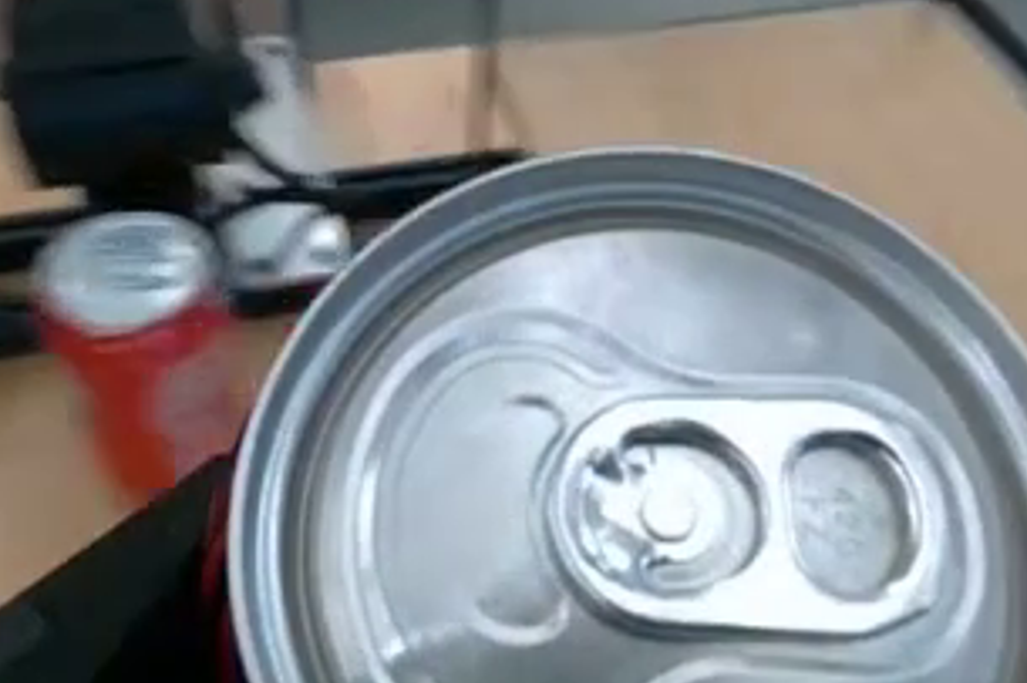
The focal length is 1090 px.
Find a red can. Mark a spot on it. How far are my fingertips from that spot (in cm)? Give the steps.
Where the fingertips would meet: pixel (597, 526), depth ≈ 10.9 cm
Red can: pixel (129, 277), depth ≈ 36.9 cm
Ahead = object depth - fingertip depth = 36.9 - 10.9 = 26.0 cm
Right of the fingertips ≈ -13.3 cm
Down from the fingertips ≈ -4.0 cm
Straight-line distance = √(ahead² + right² + down²) = √(26.0² + (-13.3)² + (-4.0)²) = 29.5 cm
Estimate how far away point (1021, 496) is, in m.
0.079
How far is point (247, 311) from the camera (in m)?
0.510
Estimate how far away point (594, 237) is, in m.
0.085
